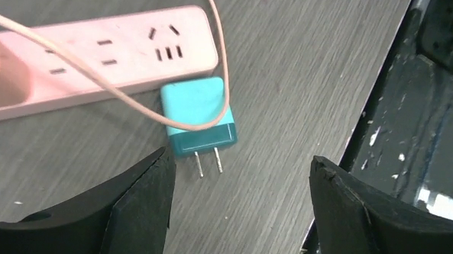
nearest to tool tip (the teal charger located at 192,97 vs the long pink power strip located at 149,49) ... teal charger
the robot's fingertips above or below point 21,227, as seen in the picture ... above
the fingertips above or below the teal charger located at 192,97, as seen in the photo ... below
